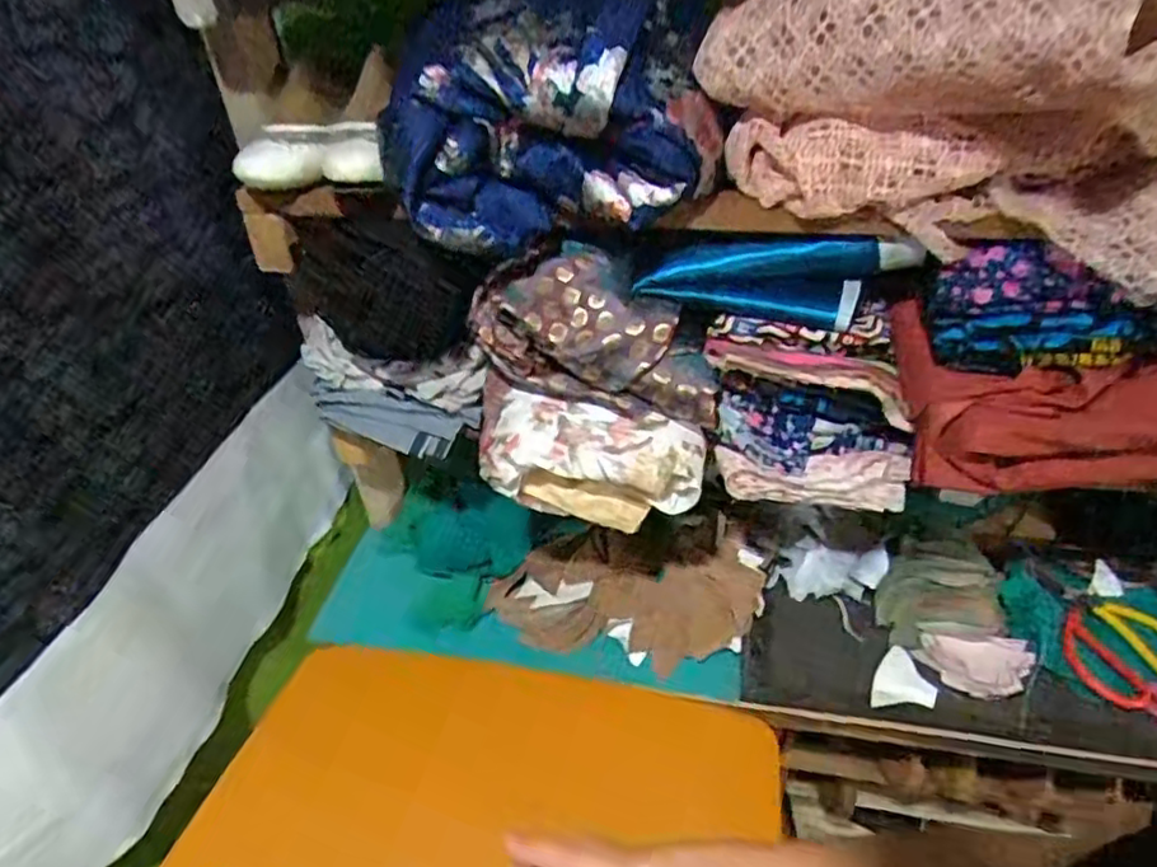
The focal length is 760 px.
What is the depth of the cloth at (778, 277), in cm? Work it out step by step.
Edges: (633, 260), (923, 264)
Physical size ≈ 25.0 cm
Size in pixels = √((923 − 633)² + (264 − 260)²) = 290 px
Distance from the camera = focal length × physical size ÷ size in pixels = 760 × 25.0 ÷ 290 = 65.5 cm
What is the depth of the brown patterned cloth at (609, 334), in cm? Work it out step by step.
Edges: (469, 318), (717, 379)
Physical size ≈ 22.8 cm
Size in pixels = √((717 − 469)² + (379 − 318)²) = 255 px
Distance from the camera = focal length × physical size ÷ size in pixels = 760 × 22.8 ÷ 255 = 68.0 cm
